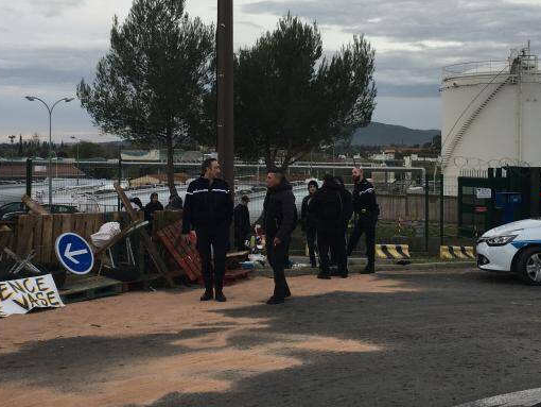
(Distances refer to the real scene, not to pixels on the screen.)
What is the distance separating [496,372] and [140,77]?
1192 inches

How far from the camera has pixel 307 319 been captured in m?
9.79

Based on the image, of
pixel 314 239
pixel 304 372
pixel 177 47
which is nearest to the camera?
pixel 304 372

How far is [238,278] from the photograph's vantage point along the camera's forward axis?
1322 cm

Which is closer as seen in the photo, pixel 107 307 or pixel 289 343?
pixel 289 343

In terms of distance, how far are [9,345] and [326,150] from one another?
3491 centimetres

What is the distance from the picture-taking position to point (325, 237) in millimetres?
13391

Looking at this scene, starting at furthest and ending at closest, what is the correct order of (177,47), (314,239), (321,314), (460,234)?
1. (177,47)
2. (460,234)
3. (314,239)
4. (321,314)

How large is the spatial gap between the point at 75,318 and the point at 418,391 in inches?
186

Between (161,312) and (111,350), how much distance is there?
1985 millimetres

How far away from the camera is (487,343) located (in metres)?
8.27

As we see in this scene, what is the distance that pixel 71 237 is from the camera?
37.2 feet

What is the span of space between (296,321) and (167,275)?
303 centimetres

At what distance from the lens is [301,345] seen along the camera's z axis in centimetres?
829

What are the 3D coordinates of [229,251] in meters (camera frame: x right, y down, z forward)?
(-0.66, 0.77, 13.58)

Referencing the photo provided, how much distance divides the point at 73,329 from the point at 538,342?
4884 mm

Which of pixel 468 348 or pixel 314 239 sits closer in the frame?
pixel 468 348

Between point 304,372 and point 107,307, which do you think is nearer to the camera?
point 304,372

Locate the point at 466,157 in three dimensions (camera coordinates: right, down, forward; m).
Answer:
(9.90, -2.31, 41.60)

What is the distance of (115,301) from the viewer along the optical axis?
36.1 ft

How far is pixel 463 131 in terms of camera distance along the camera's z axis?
1643 inches

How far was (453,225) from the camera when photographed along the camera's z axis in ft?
86.1

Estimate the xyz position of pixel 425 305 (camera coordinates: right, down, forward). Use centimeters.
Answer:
(199, 130, 1065)
